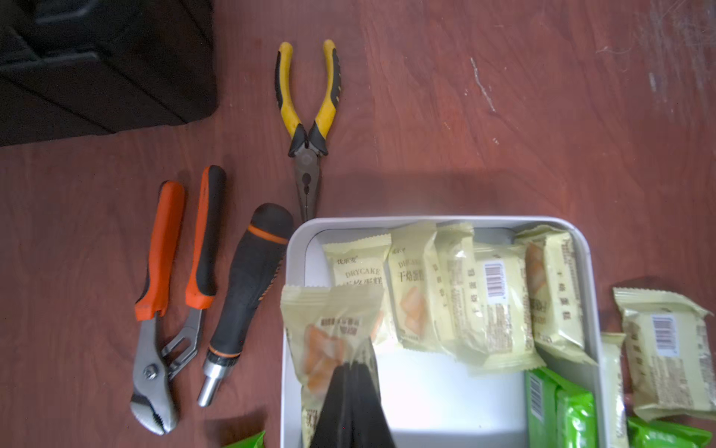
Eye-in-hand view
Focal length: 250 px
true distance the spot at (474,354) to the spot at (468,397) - 5.5 centimetres.
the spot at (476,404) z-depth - 19.4 centimetres.
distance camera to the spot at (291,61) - 24.0 centimetres.
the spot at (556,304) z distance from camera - 15.6 centimetres.
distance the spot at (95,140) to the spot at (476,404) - 40.4 centimetres.
